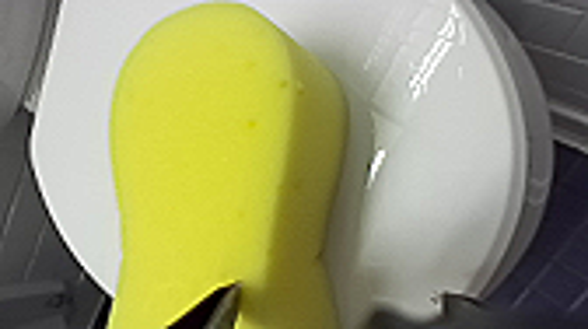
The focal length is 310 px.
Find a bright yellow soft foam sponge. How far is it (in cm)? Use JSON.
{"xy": [229, 127], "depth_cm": 13.2}
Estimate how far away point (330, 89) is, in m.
0.145
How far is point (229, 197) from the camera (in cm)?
13.0
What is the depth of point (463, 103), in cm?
13.6
